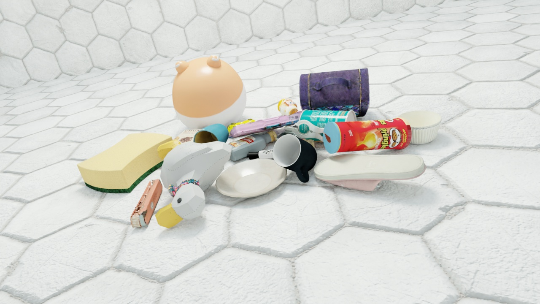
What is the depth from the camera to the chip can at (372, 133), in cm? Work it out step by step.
Edge pixels: (323, 138), (411, 133)
Real span across the line of sight ≈ 23.0 cm
Span in the image = √((411 - 323)² + (138 - 133)²) = 88 px
Focal length ≈ 390 px
Depth = focal length × real span / span in the image = 390 × 23.0 / 88 = 101.9 cm
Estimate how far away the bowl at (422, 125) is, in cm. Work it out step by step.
Edge pixels: (398, 116), (441, 116)
Real span across the line of sight ≈ 11.8 cm
Span in the image = 441 - 398 = 43 px
Depth = focal length × real span / span in the image = 390 × 11.8 / 43 = 107.0 cm
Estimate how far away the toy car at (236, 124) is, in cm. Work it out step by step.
Edge pixels: (228, 130), (254, 119)
Real span across the line of sight ≈ 9.7 cm
Span in the image = √((254 - 228)² + (130 - 119)²) = 28 px
Depth = focal length × real span / span in the image = 390 × 9.7 / 28 = 135.1 cm
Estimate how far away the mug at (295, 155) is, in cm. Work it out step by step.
Edge pixels: (276, 141), (313, 168)
Real span across the line of sight ≈ 11.7 cm
Span in the image = √((313 - 276)² + (168 - 141)²) = 46 px
Depth = focal length × real span / span in the image = 390 × 11.7 / 46 = 99.2 cm
